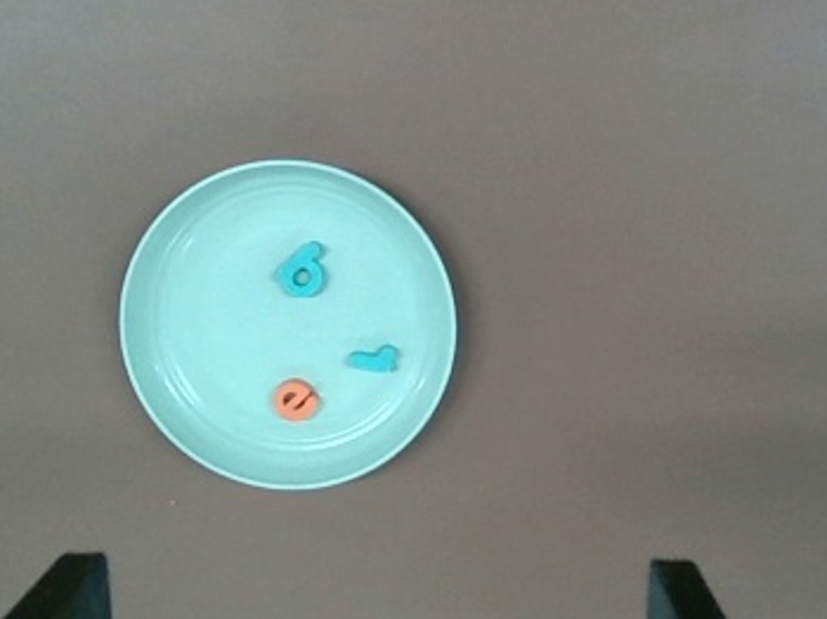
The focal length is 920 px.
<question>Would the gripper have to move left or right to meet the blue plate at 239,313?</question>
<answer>From what I can see, left.</answer>
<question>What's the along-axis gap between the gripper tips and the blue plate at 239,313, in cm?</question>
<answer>Approximately 39.3 centimetres.</answer>
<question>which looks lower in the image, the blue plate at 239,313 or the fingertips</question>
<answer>The fingertips are lower in the image.</answer>
